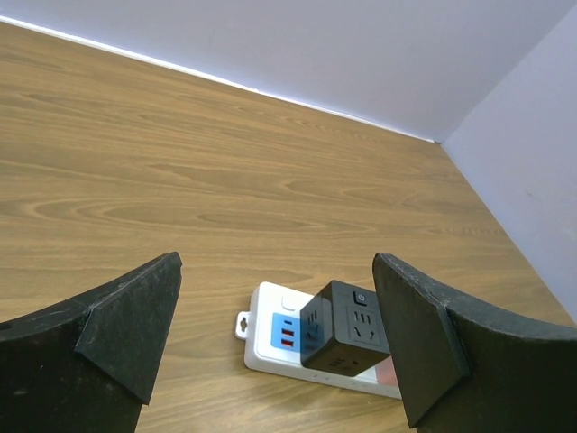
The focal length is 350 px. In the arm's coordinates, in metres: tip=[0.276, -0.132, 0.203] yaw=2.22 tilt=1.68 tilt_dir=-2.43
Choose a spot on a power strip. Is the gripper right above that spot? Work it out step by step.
Power strip: at (266, 329)
Going straight down, the gripper lands at: (172, 406)
Gap right in the image ≈ 0.062 m
Gap up in the image ≈ 0.065 m
Image right, in the arm's axes = (cos(yaw), sin(yaw)) = (cos(2.22), sin(2.22)) = (-0.605, 0.797)
Image up, in the arm's axes = (-sin(yaw), cos(yaw)) = (-0.797, -0.605)
Move = gap right * image right + gap up * image up = 0.062 * (-0.605, 0.797) + 0.065 * (-0.797, -0.605) = (-0.089, 0.010) m
New position = tip + move = (0.276, -0.132) + (-0.089, 0.010) = (0.187, -0.122) m
Distance to move = sqrt((-0.089)^2 + 0.010^2) = 0.090 m
Lined up (within 0.02 m)? 0.090 >= 0.02, so no
